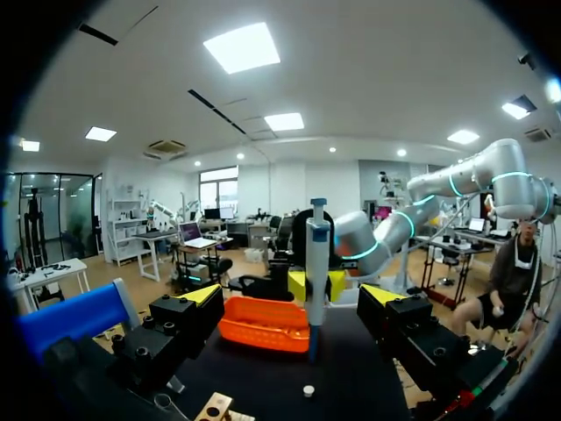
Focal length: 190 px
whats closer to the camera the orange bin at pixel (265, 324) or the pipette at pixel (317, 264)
The pipette sits closer.
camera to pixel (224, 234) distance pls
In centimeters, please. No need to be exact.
Roughly 241 cm.
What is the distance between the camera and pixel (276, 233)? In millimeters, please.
Its depth is about 2635 mm.
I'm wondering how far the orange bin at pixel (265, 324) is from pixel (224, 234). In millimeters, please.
It comes to 2010 mm.
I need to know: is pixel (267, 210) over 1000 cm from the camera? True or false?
false
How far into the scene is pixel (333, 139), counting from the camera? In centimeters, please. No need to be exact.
I'd estimate 355 cm.
